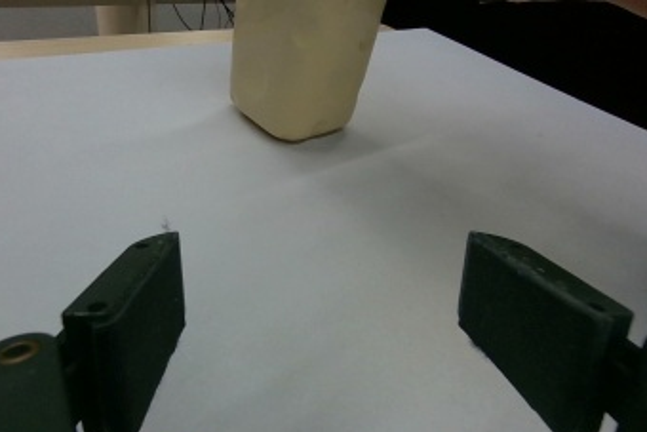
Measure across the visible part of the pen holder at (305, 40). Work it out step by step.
Actual span ≈ 9.9 cm
Edges: (233, 70), (366, 70)
Span in the image = 366 - 233 = 133 px
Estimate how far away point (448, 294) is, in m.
0.23
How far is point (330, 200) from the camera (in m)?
0.28
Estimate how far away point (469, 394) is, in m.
0.18
